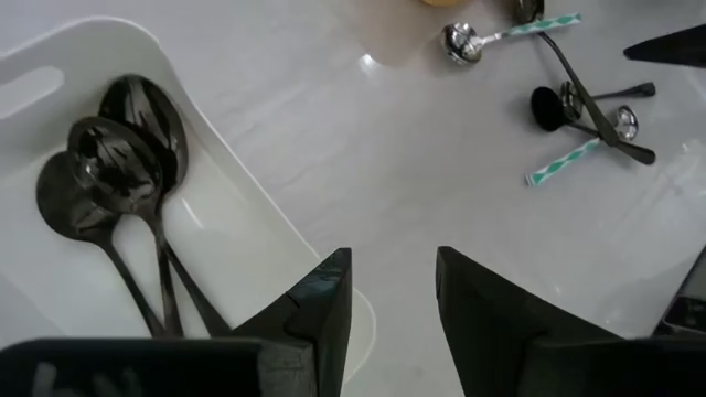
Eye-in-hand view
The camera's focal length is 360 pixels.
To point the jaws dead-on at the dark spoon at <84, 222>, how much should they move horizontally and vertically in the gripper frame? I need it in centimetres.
Left: 16.1 centimetres; down: 2.2 centimetres

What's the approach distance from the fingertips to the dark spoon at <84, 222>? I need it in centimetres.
Roughly 8.4 centimetres

